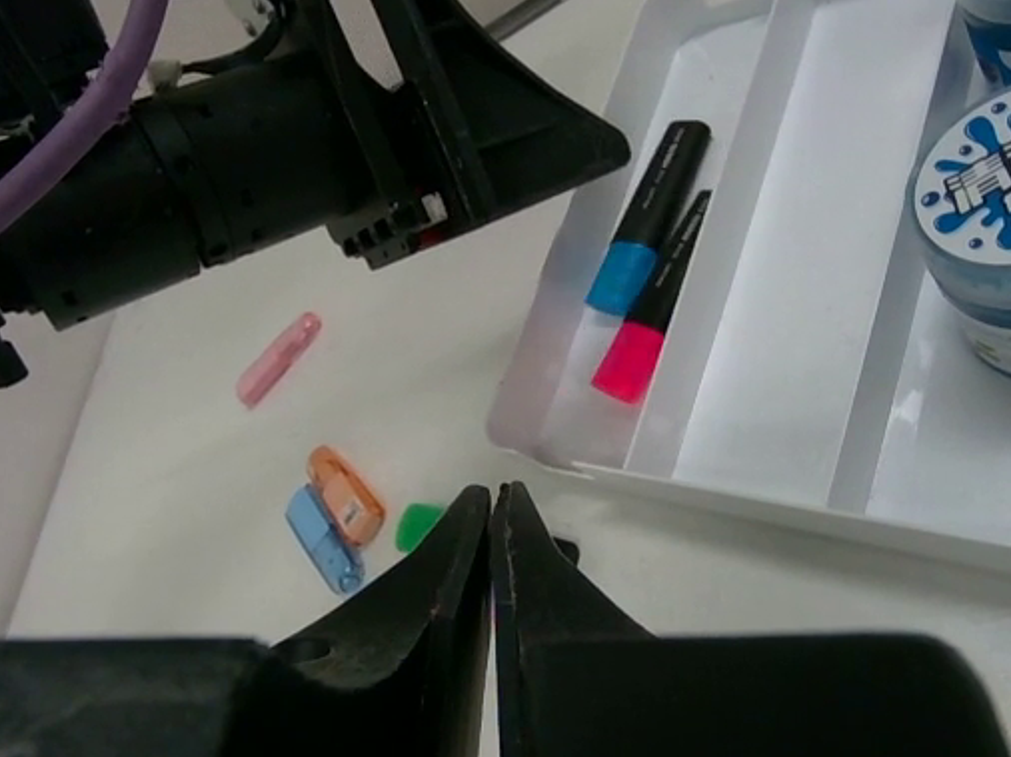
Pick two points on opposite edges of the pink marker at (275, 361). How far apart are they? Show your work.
Actual span ≈ 8.5 cm
Opposite edges: (240, 401), (316, 316)
Span in the image = √((316 - 240)² + (401 - 316)²) = 114 px
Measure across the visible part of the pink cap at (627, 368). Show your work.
Actual span ≈ 3.3 cm
Opposite edges: (614, 396), (648, 328)
Span in the image = √((648 - 614)² + (396 - 328)²) = 76 px
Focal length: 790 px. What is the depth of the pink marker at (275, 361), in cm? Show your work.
Depth = focal length × actual span / span in the image = 790 × 8.5 / 114 = 58.9 cm
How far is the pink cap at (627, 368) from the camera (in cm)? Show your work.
Depth = focal length × actual span / span in the image = 790 × 3.3 / 76 = 34.3 cm
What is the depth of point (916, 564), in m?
0.26
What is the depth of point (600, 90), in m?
0.47
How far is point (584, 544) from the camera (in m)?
0.34
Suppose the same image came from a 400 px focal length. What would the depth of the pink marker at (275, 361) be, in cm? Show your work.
Depth = focal length × actual span / span in the image = 400 × 8.5 / 114 = 29.8 cm
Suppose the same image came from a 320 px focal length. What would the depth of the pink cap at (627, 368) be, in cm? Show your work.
Depth = focal length × actual span / span in the image = 320 × 3.3 / 76 = 13.9 cm
